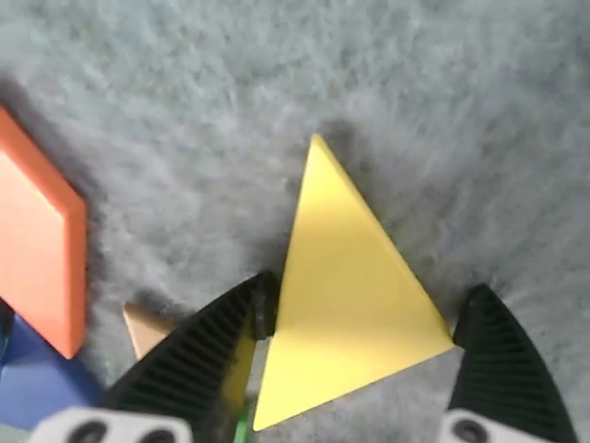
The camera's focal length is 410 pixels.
farther item, the yellow triangle at (346,305) vs the spot at pixel (175,397):
the yellow triangle at (346,305)
the spot at pixel (130,381) camera distance:
8.2 cm
the spot at pixel (526,32) depth estimate:
8.4 cm
distance between the spot at pixel (226,330) and the yellow triangle at (346,305):
3.2 cm
nearest pick (the spot at pixel (475,252), the spot at pixel (312,16)):
the spot at pixel (312,16)
